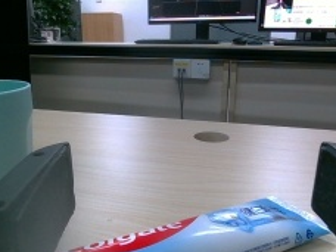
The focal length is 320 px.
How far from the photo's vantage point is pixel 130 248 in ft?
0.527

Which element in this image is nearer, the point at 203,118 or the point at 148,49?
the point at 148,49

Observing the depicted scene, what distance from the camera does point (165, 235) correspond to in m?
0.174

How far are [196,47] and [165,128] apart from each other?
792 mm

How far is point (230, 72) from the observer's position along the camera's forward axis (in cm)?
145.0

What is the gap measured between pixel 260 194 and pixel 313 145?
0.171 metres

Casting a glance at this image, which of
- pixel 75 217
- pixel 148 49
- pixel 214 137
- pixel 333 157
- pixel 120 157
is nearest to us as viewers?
pixel 333 157

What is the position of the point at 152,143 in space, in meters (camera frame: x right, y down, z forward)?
(-0.020, 0.023, 0.422)

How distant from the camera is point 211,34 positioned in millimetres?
1892

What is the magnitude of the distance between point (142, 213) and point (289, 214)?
111 mm

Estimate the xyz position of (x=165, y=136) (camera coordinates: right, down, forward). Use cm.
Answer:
(-0.3, 1.5, 45.0)

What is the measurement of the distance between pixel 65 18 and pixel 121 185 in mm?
2299

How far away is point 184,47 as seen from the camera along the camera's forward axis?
123.5cm

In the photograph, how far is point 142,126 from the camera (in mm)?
505

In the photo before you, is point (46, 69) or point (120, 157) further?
point (46, 69)

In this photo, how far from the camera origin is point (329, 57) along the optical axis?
3.460ft

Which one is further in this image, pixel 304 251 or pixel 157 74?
pixel 157 74

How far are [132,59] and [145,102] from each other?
0.695ft

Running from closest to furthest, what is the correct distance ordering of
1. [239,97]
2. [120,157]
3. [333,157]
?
[333,157] → [120,157] → [239,97]

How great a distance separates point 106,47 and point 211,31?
29.98 inches

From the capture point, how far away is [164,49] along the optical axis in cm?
127.0

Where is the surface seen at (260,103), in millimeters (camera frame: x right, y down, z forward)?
(420, -100, 1473)

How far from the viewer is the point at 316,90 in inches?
55.01
